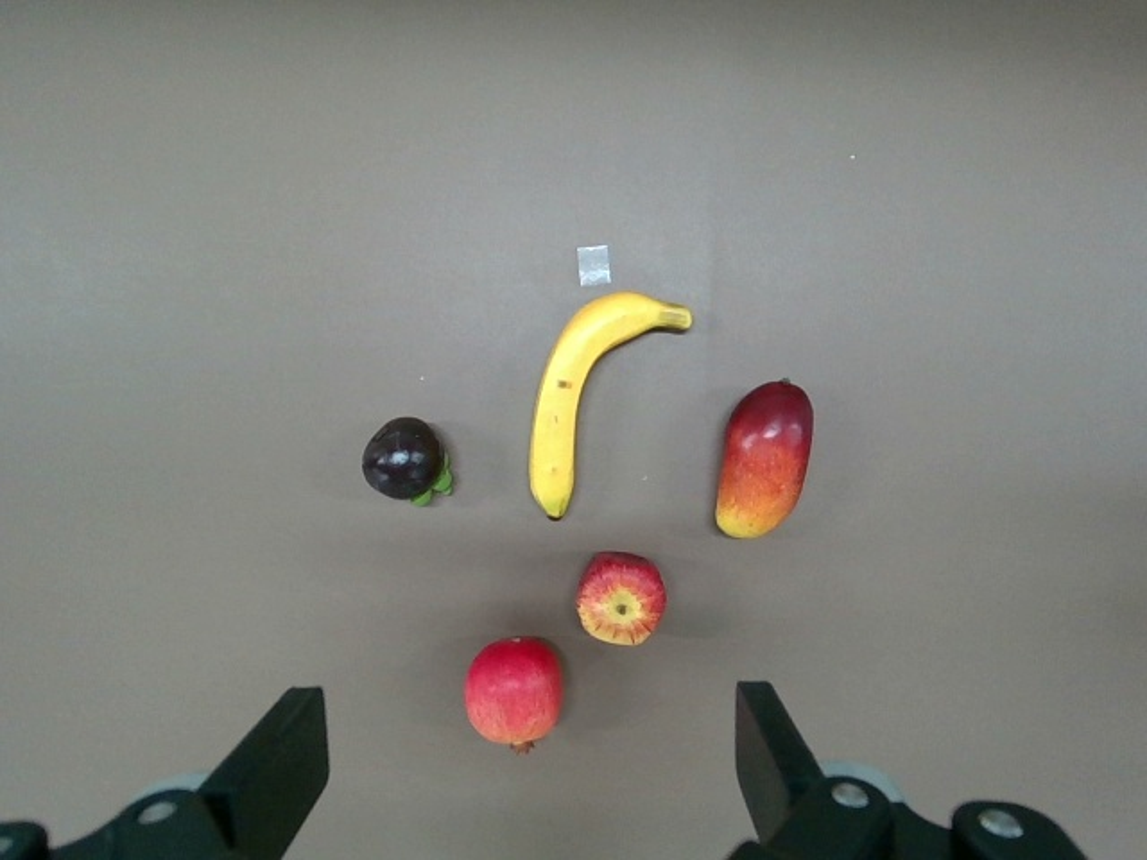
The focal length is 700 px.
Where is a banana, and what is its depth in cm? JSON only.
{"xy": [612, 321], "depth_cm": 51.7}
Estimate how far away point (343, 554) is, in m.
0.571
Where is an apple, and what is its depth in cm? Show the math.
Location: (619, 590)
Edge pixels: (610, 641), (632, 554)
Span in pixels = sqrt((632 - 610)^2 + (641 - 554)^2) = 90 px
True span: about 6.5 cm
Distance = focal length * true span / span in pixels = 700 * 6.5 / 90 = 50.6 cm
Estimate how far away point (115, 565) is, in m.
0.579
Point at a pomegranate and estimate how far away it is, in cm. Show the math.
Location: (515, 672)
Edge pixels: (513, 638), (513, 749)
Span in pixels = 749 - 638 = 111 px
True span: about 8.0 cm
Distance = focal length * true span / span in pixels = 700 * 8.0 / 111 = 50.5 cm
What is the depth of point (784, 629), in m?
0.563
